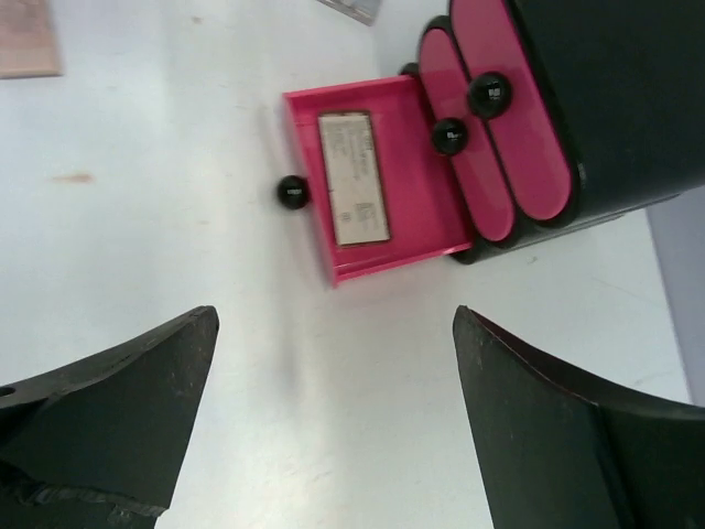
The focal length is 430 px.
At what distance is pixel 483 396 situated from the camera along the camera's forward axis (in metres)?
0.119

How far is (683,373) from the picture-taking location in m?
0.471

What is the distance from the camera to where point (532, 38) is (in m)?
0.263

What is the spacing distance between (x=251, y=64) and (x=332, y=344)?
0.277 meters

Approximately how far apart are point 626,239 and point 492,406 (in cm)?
47.1

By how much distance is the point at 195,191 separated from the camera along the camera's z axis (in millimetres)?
376

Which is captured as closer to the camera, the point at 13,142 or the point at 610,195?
the point at 610,195

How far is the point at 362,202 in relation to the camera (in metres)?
0.388

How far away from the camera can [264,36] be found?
0.422m

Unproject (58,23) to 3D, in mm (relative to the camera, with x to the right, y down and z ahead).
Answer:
(-257, -216, 373)

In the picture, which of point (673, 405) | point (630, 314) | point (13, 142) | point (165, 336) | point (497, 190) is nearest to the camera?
point (673, 405)

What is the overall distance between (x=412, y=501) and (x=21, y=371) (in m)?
0.327

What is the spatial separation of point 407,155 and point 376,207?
0.070m

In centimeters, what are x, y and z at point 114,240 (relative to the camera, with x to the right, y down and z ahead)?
(-19.6, -2.5, 35.1)

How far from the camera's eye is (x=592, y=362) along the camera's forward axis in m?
0.444

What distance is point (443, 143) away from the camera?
0.336 m

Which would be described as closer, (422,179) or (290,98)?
(290,98)

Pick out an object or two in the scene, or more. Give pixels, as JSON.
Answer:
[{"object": "small grey palette", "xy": [353, 10]}]
